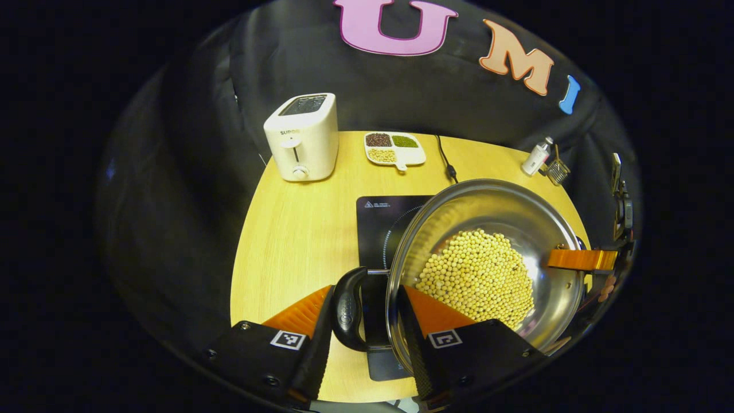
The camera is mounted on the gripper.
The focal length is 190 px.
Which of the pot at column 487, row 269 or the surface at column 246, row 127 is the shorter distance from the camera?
pot at column 487, row 269
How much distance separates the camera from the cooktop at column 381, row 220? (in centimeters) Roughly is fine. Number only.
29
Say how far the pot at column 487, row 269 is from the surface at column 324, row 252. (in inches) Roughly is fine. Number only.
10
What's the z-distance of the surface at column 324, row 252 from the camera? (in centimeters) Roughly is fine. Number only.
28
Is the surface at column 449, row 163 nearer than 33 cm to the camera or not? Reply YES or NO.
NO
